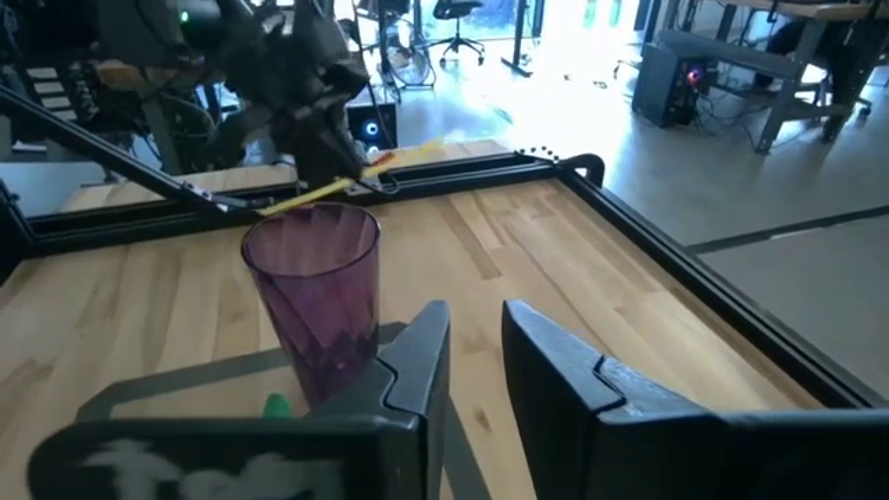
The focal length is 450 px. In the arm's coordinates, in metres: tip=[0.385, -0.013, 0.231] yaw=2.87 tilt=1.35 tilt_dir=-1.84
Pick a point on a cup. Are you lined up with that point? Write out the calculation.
Cup: pixel (314, 284)
Going straight down, the gripper lands: below the image
Error right in the image ~ -0.091 m
Error up in the image ~ 0.133 m
Image right, in the arm's axes = (cos(yaw), sin(yaw)) = (cos(2.87), sin(2.87)) = (-0.963, 0.268)
Image up, in the arm's axes = (-sin(yaw), cos(yaw)) = (-0.268, -0.963)
Move = error right * image right + error up * image up = -0.091 * (-0.963, 0.268) + 0.133 * (-0.268, -0.963) = (0.052, -0.152) m
New position = tip + move = (0.385, -0.013) + (0.052, -0.152) = (0.437, -0.165) m
Distance to move = sqrt(0.052**2 + (-0.152)**2) = 0.161 m
Lined up (within 0.02 m)? 0.161 >= 0.02, so no
